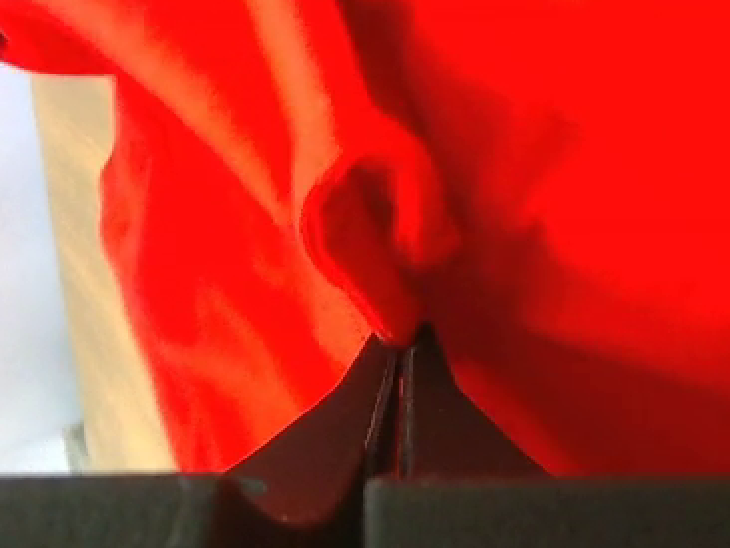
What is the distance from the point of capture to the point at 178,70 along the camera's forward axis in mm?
161

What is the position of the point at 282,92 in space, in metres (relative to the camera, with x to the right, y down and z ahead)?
(-0.015, -0.034, 0.147)

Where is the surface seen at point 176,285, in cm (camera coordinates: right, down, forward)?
(-5.6, 0.3, 24.1)

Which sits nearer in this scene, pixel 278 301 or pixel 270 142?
pixel 270 142

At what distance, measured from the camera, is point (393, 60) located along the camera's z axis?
140 millimetres

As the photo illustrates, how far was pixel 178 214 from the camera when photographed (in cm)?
23.7

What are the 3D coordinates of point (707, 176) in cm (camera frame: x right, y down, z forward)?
(4.4, -1.3, 9.6)

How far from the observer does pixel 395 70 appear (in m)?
0.140

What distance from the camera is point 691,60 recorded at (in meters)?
0.095

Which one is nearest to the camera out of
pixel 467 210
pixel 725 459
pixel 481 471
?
pixel 481 471

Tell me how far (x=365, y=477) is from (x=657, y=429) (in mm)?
53

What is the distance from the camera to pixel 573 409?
0.406 feet

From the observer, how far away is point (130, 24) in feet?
0.538

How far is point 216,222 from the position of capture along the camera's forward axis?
0.724ft

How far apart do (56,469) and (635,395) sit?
2.059ft

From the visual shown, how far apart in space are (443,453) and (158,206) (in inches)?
7.07

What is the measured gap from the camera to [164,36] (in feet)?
0.528

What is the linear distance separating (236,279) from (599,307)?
12.4 centimetres

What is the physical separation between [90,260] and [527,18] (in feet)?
1.195

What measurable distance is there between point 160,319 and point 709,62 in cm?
19.2

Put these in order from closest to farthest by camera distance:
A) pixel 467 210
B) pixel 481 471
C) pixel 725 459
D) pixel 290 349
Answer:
pixel 481 471, pixel 725 459, pixel 467 210, pixel 290 349

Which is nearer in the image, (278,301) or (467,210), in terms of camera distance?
(467,210)

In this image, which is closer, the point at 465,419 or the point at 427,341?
the point at 465,419
